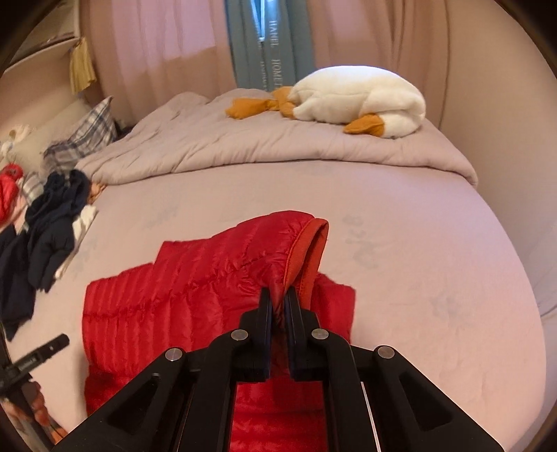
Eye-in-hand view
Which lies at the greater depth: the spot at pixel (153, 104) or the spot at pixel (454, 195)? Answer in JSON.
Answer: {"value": "spot at pixel (153, 104)"}
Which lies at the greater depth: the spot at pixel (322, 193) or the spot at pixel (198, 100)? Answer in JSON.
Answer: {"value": "spot at pixel (198, 100)"}
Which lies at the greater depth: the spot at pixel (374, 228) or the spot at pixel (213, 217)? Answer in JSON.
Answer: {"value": "spot at pixel (213, 217)"}
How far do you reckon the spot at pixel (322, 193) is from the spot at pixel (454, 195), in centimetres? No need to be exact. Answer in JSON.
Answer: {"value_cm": 39}
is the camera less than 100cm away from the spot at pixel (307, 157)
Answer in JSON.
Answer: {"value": true}
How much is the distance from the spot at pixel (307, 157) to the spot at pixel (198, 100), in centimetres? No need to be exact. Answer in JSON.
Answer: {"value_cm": 96}
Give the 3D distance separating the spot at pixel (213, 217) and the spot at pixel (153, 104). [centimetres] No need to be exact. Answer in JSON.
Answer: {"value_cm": 125}
